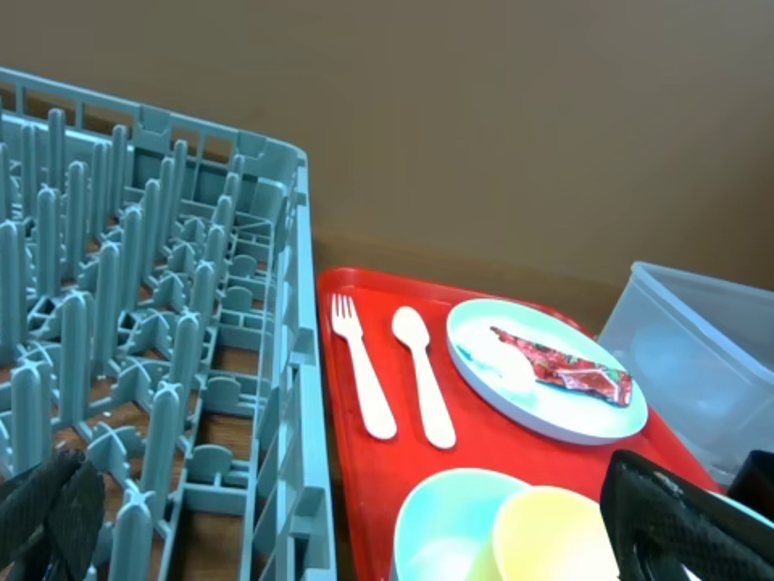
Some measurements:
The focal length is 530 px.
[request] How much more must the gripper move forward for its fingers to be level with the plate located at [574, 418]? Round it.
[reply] 27 cm more.
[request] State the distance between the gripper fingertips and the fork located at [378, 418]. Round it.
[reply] It's 26 cm.
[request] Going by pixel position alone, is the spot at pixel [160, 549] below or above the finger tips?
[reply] In the image, the spot at pixel [160, 549] is below the finger tips.
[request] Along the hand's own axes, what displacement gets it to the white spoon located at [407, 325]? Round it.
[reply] Move 5 cm to the right, 16 cm down and 33 cm forward.
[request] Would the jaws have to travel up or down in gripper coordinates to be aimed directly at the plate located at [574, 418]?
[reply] To aim directly at the plate located at [574, 418], the end effector must shift, in its own frame, down.
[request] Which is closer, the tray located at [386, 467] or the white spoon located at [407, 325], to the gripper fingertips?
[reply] the tray
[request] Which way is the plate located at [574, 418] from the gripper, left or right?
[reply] Right, judging by the image.
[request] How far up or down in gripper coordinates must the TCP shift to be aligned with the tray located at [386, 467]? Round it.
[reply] The up/down offset of the tray located at [386, 467] from the tool axis, in gripper coordinates, is 17 cm down.
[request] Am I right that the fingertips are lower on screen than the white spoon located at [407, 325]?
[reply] Yes.
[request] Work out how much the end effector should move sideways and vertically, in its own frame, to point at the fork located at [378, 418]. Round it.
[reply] The in-plane displacement from the gripper axis to the fork located at [378, 418] amounts to 2 cm to the right and 16 cm down.
